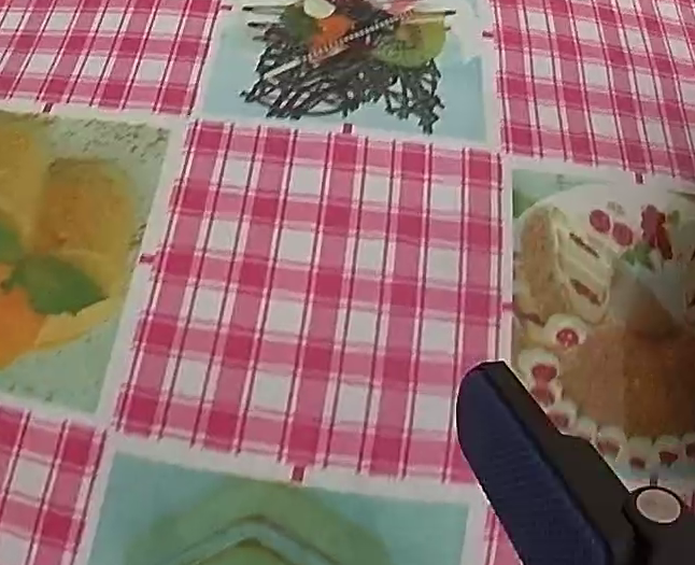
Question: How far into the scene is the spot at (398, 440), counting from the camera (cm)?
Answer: 20.7

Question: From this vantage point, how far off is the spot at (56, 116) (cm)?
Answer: 24.2

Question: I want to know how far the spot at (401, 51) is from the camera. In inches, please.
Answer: 10.5

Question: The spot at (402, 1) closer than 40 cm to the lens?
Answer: Yes

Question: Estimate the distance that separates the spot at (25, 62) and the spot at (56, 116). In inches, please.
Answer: 1.5

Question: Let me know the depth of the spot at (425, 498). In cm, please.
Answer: 20.0

